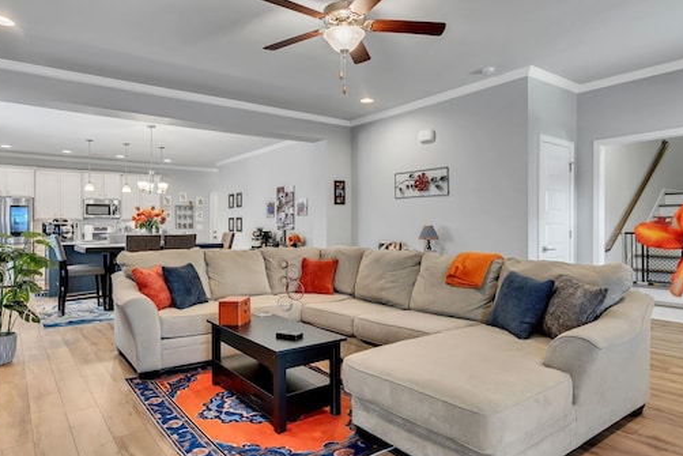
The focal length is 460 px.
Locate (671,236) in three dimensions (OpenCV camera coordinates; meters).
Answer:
(0.39, 0.01, 0.55)

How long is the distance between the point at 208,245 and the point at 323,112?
3248 mm

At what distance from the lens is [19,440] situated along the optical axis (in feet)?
8.09

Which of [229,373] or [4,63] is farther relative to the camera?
[4,63]

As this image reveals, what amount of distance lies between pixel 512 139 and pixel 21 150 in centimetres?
890

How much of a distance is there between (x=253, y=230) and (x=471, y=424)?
796 cm

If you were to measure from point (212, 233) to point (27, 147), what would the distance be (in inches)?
178

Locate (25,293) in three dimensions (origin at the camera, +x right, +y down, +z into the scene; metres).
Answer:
(-2.56, 0.53, 3.65)

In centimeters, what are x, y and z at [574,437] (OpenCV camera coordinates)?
(112, 100, 228)

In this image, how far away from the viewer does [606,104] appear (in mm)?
4918

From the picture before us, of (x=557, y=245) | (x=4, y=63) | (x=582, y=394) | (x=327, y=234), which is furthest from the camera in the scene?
(x=327, y=234)

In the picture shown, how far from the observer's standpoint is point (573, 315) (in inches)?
104

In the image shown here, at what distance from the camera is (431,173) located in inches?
218

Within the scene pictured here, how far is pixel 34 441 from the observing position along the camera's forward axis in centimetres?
246

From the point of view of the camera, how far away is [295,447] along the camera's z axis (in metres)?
2.41

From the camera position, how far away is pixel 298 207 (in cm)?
807

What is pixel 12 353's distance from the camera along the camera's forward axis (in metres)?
3.73

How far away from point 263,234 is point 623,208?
6.08 metres

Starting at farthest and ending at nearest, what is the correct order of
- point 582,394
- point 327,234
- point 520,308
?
point 327,234 > point 520,308 > point 582,394

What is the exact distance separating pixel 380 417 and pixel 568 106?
4.20 m

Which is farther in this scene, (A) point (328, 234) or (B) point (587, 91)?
(A) point (328, 234)

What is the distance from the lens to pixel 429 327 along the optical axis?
315cm

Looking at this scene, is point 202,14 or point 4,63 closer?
point 202,14
